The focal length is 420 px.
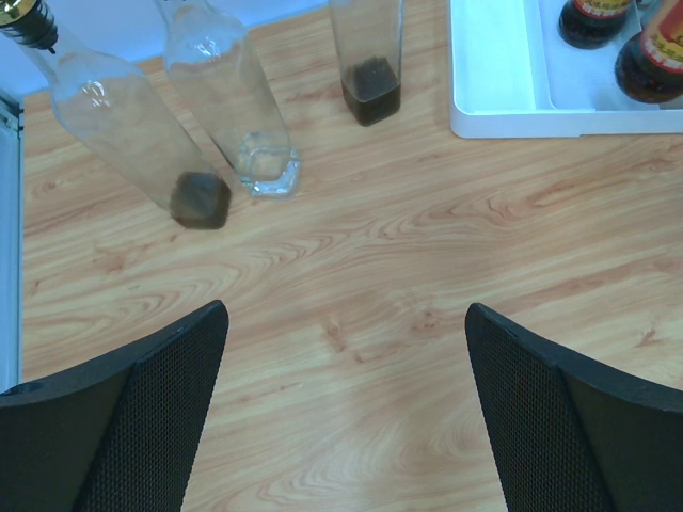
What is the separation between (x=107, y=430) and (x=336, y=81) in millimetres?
490

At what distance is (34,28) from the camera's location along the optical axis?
9.08 inches

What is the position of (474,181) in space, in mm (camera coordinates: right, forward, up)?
(132, 437, 81)

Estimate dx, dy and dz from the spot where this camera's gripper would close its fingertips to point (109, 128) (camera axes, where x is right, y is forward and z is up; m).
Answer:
(-0.168, 0.142, 0.113)

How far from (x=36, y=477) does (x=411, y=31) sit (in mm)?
564

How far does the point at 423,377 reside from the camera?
1.244 feet

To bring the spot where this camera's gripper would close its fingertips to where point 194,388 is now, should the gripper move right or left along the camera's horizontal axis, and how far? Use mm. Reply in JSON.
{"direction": "left", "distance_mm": 43}

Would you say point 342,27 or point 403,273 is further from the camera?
point 403,273

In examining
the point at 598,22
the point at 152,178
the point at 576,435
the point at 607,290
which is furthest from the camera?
the point at 598,22

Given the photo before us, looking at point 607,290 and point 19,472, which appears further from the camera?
point 607,290

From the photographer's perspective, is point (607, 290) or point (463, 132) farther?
point (463, 132)

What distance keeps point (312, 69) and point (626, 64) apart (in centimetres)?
33.1

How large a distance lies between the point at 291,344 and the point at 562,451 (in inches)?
13.25

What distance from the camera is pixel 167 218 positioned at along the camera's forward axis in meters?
0.464

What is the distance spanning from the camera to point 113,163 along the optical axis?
0.327 meters

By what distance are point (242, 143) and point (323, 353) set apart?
20.5cm

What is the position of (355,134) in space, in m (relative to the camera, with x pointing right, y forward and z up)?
(0.008, 0.472, 0.141)

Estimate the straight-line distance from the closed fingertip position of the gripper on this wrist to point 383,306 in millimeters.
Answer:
259

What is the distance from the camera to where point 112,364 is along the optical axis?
0.090 metres

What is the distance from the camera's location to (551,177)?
0.429 meters

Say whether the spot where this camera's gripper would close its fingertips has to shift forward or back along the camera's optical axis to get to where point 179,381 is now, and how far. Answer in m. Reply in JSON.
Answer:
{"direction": "back", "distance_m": 0.040}

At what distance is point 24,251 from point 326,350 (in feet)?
1.213

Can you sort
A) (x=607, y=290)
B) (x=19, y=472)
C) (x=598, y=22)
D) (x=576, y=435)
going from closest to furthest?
(x=19, y=472) < (x=576, y=435) < (x=607, y=290) < (x=598, y=22)

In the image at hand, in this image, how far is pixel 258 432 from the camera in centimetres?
37.9

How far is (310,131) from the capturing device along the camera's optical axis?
48.0 cm

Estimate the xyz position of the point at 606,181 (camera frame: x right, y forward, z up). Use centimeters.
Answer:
(26.3, 42.1, 7.9)

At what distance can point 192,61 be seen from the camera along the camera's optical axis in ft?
0.900
